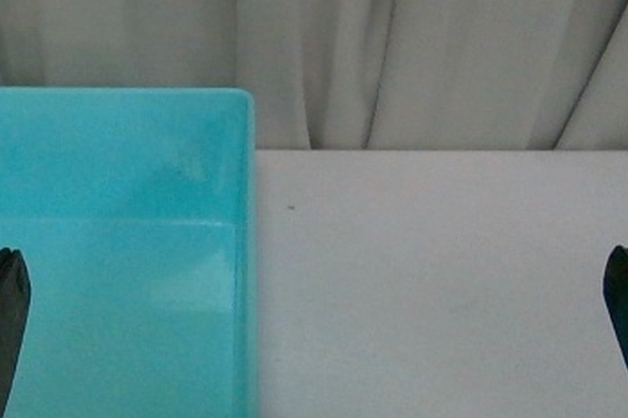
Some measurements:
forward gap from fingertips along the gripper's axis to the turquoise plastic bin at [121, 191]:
12.2 inches.
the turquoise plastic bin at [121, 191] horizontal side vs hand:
Left.
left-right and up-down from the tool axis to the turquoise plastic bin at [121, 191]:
3.5 inches left and 8.7 inches down.
